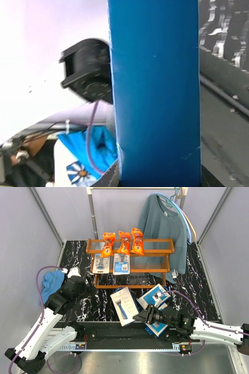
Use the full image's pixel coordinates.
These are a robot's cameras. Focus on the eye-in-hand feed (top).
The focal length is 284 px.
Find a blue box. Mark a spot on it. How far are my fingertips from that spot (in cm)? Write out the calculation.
Where the fingertips would meet: pixel (162, 170), depth: about 14.9 cm
Blue box: pixel (155, 87), depth: about 10.4 cm
Forward = object depth - fingertip depth = 10.4 - 14.9 = -4.5 cm
Right of the fingertips: about -0.2 cm
Down from the fingertips: about -3.6 cm
Straight-line distance = sqrt(forward^2 + right^2 + down^2) = sqrt((-4.5)^2 + (-0.2)^2 + (-3.6)^2) = 5.8 cm
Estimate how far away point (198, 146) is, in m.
0.11
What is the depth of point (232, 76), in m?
0.32
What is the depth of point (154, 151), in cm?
10.8
